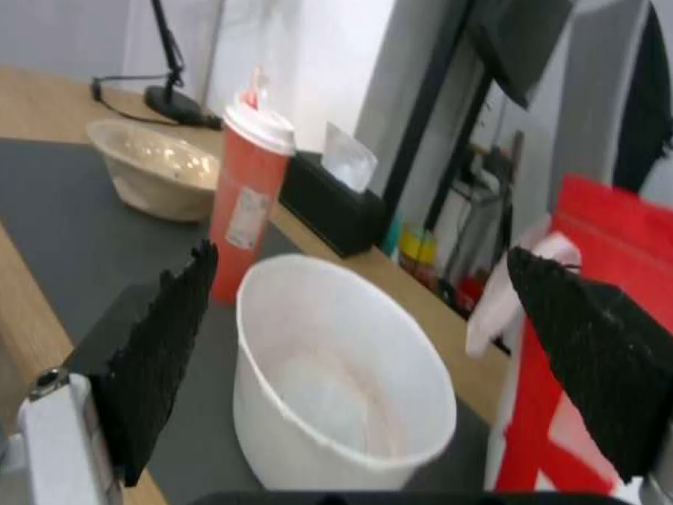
closer one? the point at (578, 229) / the point at (341, 120) the point at (578, 229)
closer one? the point at (224, 64) / the point at (236, 265) the point at (236, 265)
closer one? the point at (542, 464) / the point at (671, 467) the point at (671, 467)
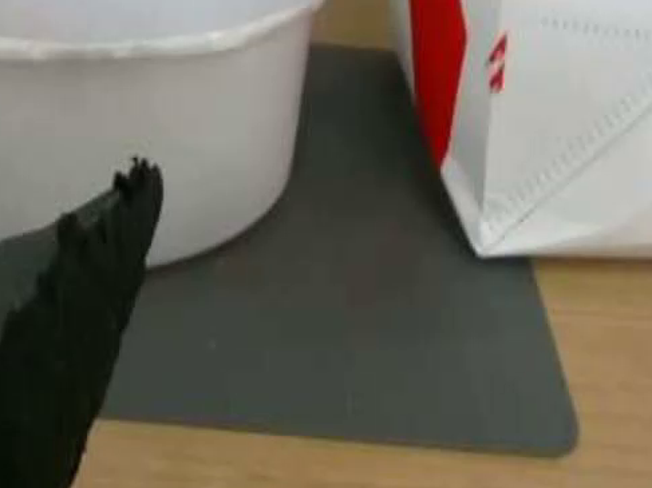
closer one? the point at (481, 250) / the point at (214, 360) the point at (214, 360)
closer one? the point at (603, 99) / the point at (54, 473) the point at (54, 473)
closer one? the point at (356, 277) / the point at (382, 186) the point at (356, 277)
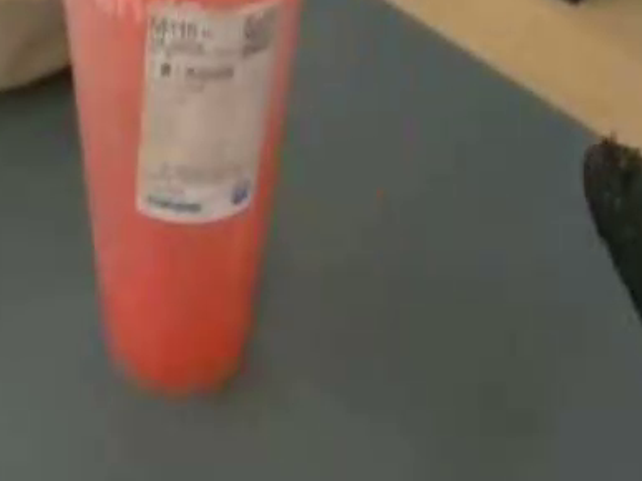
closer one? the point at (29, 24) / the point at (120, 174) the point at (120, 174)
closer one? the point at (609, 307) / the point at (559, 105) the point at (609, 307)
closer one? the point at (105, 400) / the point at (553, 171) the point at (105, 400)
